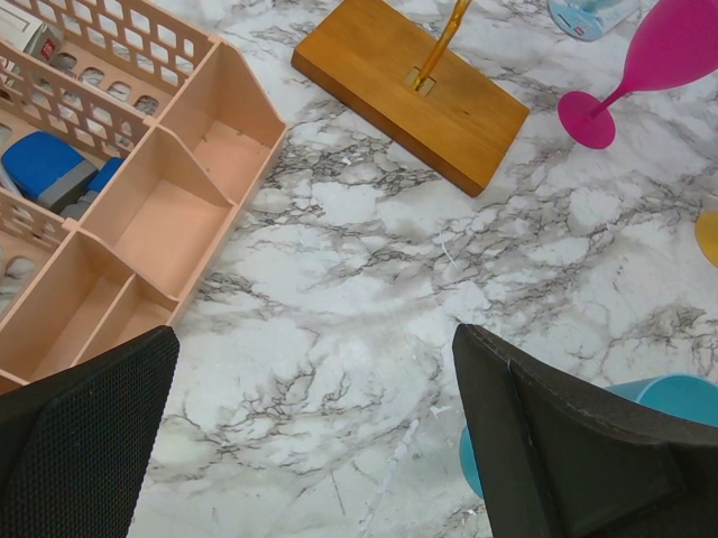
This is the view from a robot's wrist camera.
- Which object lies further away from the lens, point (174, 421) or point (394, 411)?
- Point (394, 411).
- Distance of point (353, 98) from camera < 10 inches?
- Nope.
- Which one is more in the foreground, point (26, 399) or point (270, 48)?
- Point (26, 399).
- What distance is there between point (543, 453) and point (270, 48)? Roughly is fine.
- 18 inches.
